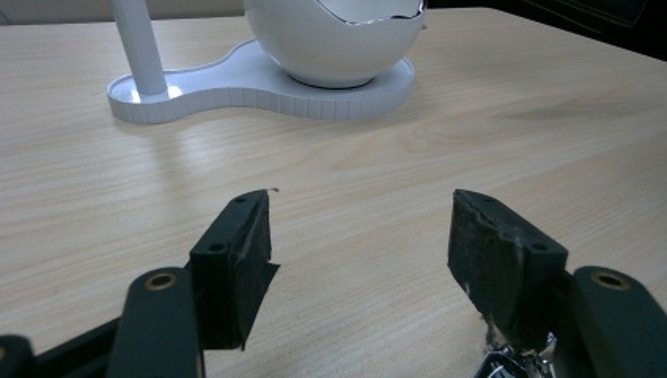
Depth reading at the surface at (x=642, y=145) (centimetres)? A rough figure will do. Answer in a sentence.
I'd estimate 27 centimetres.
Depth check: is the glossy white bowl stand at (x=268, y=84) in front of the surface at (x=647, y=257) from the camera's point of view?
Nope
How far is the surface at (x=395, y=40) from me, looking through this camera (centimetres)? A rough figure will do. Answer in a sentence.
The camera is 23 centimetres from the surface at (x=395, y=40).
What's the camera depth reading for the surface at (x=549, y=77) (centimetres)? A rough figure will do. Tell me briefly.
Somewhere near 37 centimetres.
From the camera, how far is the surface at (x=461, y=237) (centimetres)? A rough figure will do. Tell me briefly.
Maybe 9 centimetres.
